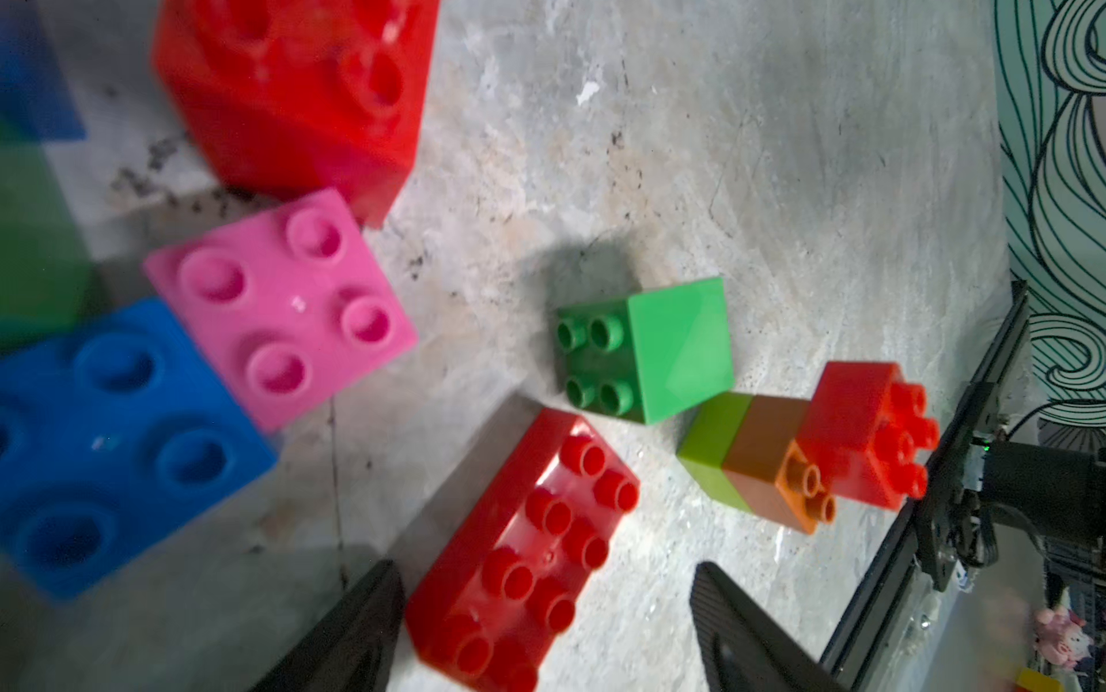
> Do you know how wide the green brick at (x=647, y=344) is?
That'd be about 3.3cm.
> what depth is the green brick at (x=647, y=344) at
Roughly 10.2cm from the viewpoint.
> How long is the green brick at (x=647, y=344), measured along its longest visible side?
It measures roughly 5.0cm.
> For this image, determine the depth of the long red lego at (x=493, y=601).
Approximately 9.3cm.
